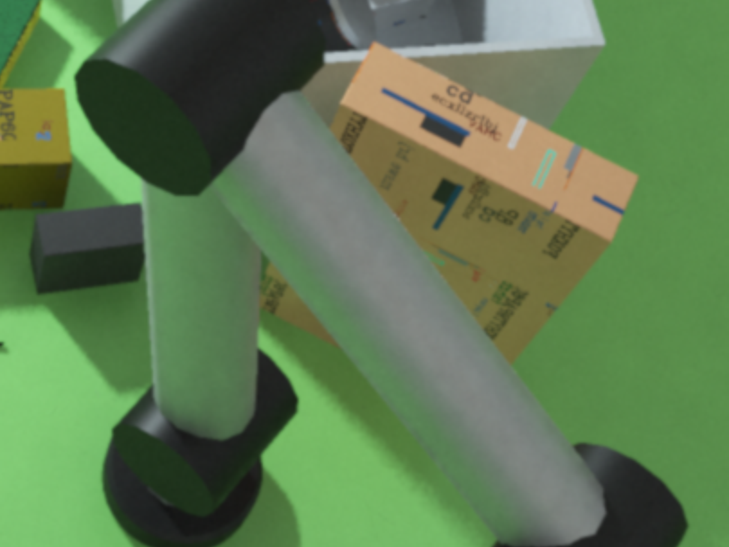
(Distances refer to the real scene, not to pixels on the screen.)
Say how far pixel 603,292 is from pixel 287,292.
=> 0.3 m
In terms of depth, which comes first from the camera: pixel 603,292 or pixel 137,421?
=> pixel 137,421
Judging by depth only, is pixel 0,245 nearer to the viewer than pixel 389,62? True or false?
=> false
